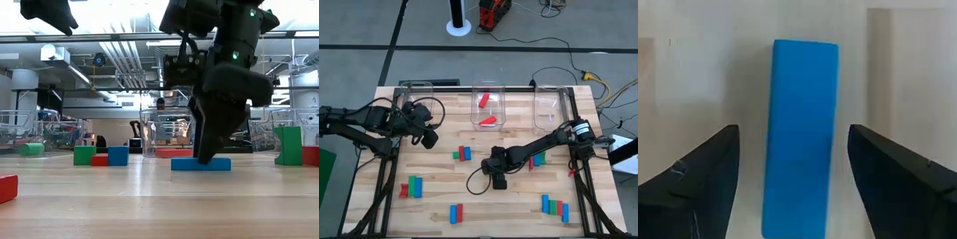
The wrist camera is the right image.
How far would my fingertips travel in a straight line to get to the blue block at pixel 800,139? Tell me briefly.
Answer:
The gap is 0.7 centimeters.
